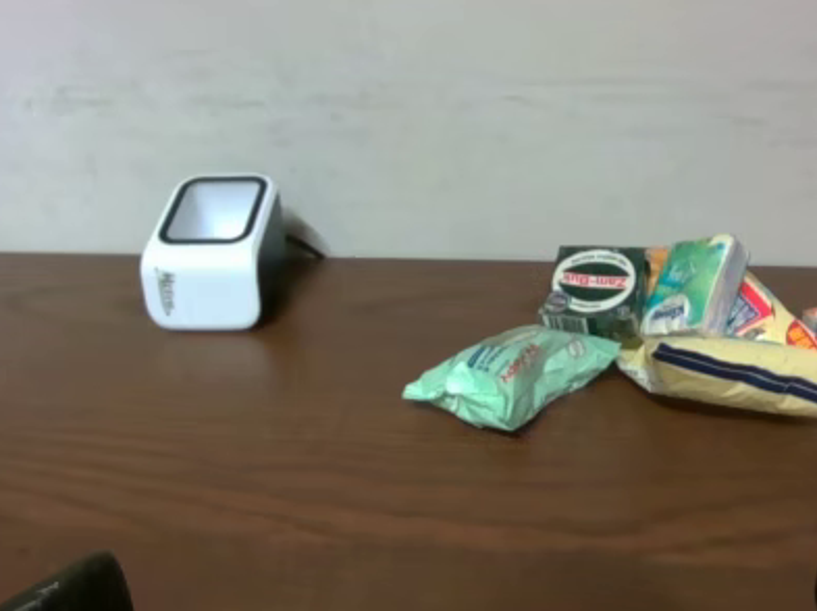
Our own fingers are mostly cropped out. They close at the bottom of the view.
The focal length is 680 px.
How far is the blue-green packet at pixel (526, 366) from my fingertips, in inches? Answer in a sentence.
The Euclidean distance from the gripper fingertips to the blue-green packet at pixel (526, 366) is 12.3 inches.

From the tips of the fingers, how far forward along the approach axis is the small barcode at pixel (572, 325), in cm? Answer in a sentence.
In the pointing direction, the distance still to close between the jaws and the small barcode at pixel (572, 325) is 33.8 centimeters.

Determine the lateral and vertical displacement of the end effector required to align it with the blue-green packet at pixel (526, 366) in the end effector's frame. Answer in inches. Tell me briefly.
You'd move 1.5 inches right and 4.0 inches down.

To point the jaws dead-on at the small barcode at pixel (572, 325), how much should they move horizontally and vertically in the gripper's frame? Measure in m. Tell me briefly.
The gripper should go 0.073 meters right and 0.094 meters down.

